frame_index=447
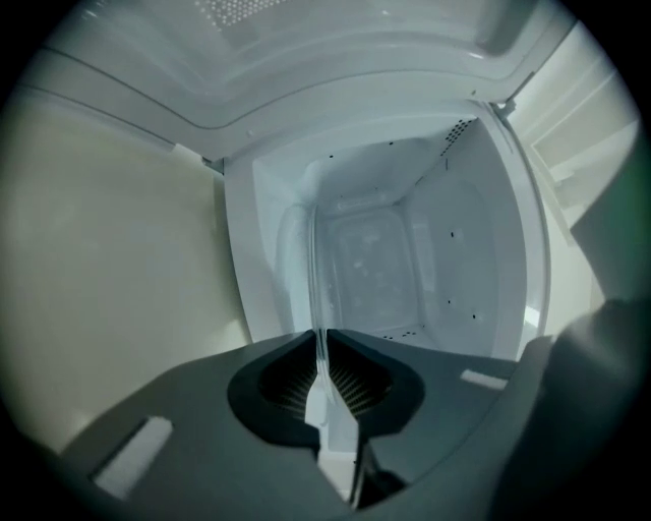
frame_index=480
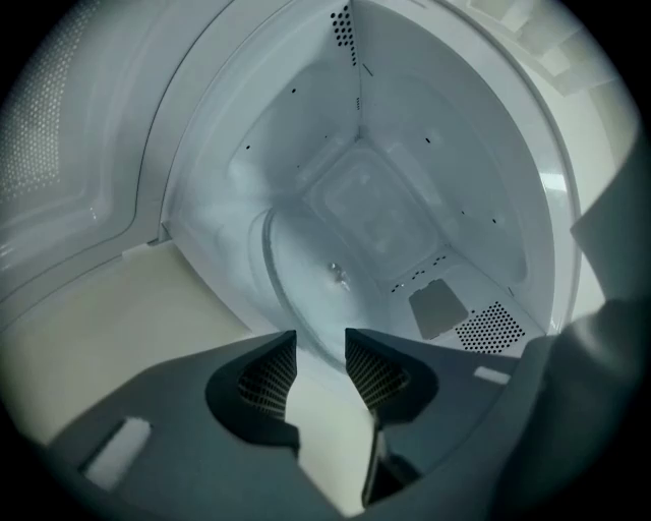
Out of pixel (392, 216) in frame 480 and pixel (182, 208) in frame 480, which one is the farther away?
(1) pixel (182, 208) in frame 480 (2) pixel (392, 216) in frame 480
2
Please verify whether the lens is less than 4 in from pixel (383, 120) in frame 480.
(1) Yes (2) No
2
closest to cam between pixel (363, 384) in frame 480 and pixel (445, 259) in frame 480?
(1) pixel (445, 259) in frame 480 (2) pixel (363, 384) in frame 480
2
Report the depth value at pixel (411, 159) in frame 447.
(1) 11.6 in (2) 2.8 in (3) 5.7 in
3
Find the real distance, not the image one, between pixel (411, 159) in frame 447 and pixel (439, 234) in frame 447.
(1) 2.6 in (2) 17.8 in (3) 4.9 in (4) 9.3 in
3
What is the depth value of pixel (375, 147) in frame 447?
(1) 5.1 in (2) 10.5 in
1
